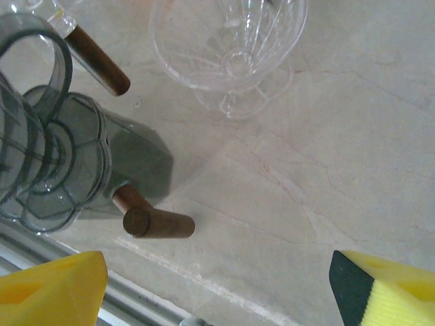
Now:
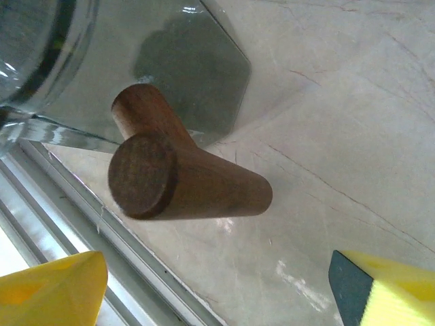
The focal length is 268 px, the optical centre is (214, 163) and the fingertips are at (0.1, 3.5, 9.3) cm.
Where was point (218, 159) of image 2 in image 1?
[165, 211]
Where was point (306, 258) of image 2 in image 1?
[221, 255]
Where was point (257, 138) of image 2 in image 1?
[183, 196]
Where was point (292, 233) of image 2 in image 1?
[211, 244]
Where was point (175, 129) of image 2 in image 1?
[143, 202]
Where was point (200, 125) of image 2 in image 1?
[151, 195]
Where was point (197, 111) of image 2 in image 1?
[149, 188]
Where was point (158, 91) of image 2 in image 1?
[131, 186]
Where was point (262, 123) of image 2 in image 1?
[184, 187]
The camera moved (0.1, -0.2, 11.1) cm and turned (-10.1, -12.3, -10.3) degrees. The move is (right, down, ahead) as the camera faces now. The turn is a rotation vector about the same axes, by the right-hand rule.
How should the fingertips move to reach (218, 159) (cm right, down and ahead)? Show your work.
Match in image 1: (165, 211)
Lens distortion: small
Corrected for the turn = (165, 211) rotated by (10.1, 12.3, 10.3) degrees = (220, 159)
Disparity in x = 220 - 218 = 2 px, too small to triangulate
Depth: about 7.6 cm
Right of the camera = (x - centre x) * depth / focal length = (218 - 214) * 7.6 / 268 = 0.1 cm
Down from the camera = (y - centre y) * depth / focal length = (159 - 163) * 7.6 / 268 = -0.1 cm
Offset = (right, down, depth) - fingertips = (0.1, -0.1, 7.6) - (0.1, 3.5, 9.3) = (0.0, -3.6, -1.7) cm
If I closed now, would that point be between the fingertips? no
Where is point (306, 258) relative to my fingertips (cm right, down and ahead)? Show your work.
Match in image 1: (221, 255)
Lens distortion: small
Corrected for the turn = (221, 255) rotated by (10.1, 12.3, 10.3) degrees = (266, 211)
Disparity in y = 211 - 258 = -47 px
Pixels from centre = 211 - 163 = 48 px
Depth = (focal length * move down - pixels from centre * move ahead) / disparity = (268 * (-0.2) - 48 * 11.1) / (-47) = (-53.6 - 532.8) / (-47) = -586.4 / (-47) = 12.5 cm
Right of the camera = (x - centre x) * depth / focal length = (306 - 214) * 12.5 / 268 = 4.3 cm
Down from the camera = (y - centre y) * depth / focal length = (258 - 163) * 12.5 / 268 = 4.4 cm
Offset = (right, down, depth) - fingertips = (4.3, 4.4, 12.5) - (0.1, 3.5, 9.3) = (4.2, 0.9, 3.2) cm
If I closed now, would that point be between the fingertips? no
